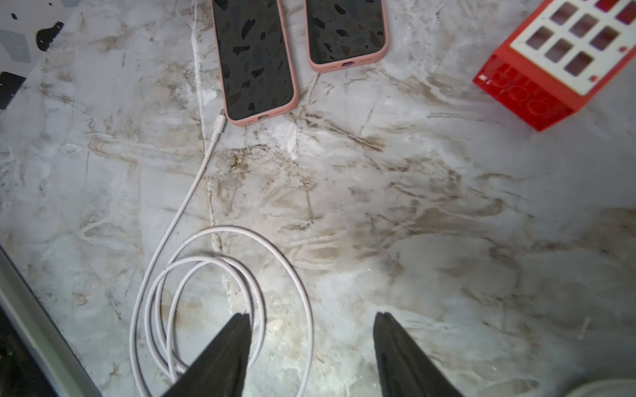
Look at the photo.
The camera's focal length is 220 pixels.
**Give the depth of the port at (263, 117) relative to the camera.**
Roughly 21.4 centimetres.

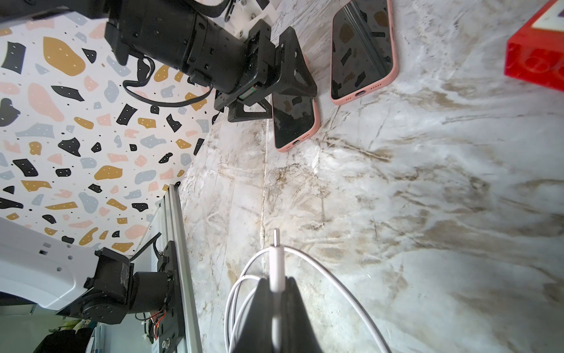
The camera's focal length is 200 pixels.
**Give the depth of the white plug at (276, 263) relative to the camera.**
Roughly 8.2 centimetres.

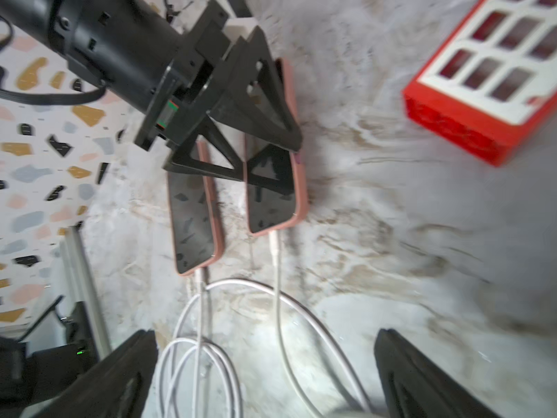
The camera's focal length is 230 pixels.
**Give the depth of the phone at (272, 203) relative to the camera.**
Roughly 20.7 centimetres.

